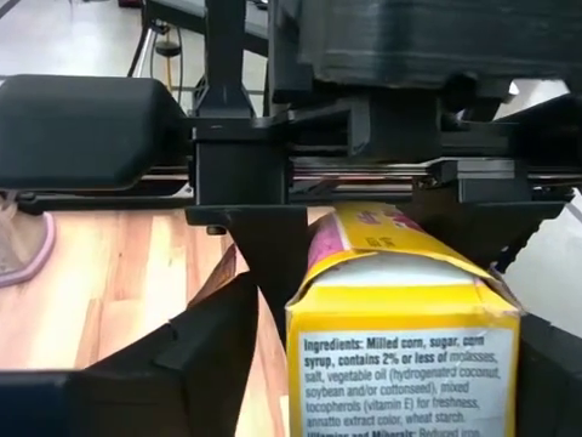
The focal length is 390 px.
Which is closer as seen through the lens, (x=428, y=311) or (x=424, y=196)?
(x=428, y=311)

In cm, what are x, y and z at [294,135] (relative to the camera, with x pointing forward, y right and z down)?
(10.5, 0.1, -2.2)

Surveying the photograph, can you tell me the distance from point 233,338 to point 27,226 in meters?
0.470

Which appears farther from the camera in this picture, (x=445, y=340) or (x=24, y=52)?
(x=24, y=52)

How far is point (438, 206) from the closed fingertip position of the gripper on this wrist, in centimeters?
3.8

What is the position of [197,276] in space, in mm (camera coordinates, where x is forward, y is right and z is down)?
(474, -111, 69)

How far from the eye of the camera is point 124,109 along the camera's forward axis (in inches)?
3.43

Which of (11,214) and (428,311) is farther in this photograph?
(11,214)

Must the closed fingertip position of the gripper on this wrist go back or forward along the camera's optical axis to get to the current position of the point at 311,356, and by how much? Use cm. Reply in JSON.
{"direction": "back", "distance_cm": 4.0}

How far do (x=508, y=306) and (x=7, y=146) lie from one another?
0.340ft

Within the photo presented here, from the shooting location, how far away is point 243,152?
3.95 inches

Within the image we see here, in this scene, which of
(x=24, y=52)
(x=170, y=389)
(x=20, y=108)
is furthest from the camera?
(x=24, y=52)

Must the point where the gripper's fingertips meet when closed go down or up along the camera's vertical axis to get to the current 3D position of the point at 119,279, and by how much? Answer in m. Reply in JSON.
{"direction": "down", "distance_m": 0.050}

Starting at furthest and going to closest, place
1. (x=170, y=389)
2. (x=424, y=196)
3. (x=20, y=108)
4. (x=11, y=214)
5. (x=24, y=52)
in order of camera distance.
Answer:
1. (x=24, y=52)
2. (x=11, y=214)
3. (x=424, y=196)
4. (x=20, y=108)
5. (x=170, y=389)

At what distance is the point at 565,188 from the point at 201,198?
120mm

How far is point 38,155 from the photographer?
0.279 ft

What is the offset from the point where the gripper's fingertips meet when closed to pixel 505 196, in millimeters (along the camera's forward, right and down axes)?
(0, 45, -27)

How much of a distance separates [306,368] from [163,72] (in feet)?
3.886

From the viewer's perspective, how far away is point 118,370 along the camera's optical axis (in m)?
0.059

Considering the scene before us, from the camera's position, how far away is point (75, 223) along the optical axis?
509 millimetres

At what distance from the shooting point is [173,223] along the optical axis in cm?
53.3

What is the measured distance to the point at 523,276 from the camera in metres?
1.693

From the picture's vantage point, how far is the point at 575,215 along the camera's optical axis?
2109 mm

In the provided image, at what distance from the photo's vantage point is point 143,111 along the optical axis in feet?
0.288

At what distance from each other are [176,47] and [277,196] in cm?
111.1

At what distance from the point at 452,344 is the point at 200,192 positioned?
66 millimetres

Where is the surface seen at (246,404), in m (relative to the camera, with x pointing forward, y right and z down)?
(0.370, -0.041, 0.176)
